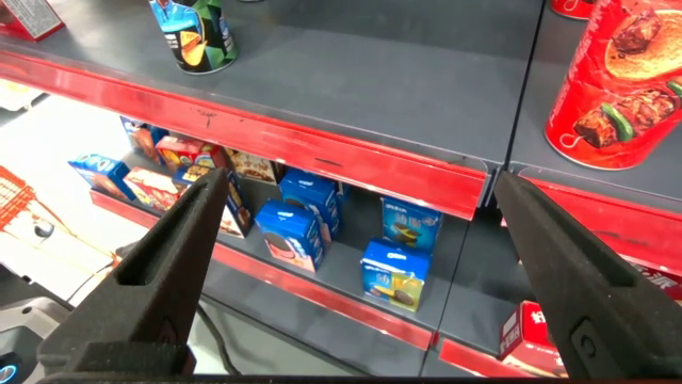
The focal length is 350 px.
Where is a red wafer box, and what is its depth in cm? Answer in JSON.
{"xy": [29, 19], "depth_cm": 44.6}
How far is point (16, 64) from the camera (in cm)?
46.2
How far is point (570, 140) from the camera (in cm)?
23.9
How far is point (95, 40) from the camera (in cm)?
44.8
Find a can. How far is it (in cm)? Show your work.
Location: (190, 19)
Edge pixels: (166, 41), (225, 20)
Span in pixels = √((225 − 166)² + (41 − 20)²) = 63 px
Physical span ≈ 6.2 cm
Distance = focal length × physical span ÷ span in pixels = 350 × 6.2 ÷ 63 = 34.4 cm
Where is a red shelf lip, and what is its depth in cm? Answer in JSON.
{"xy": [391, 325], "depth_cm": 62.0}
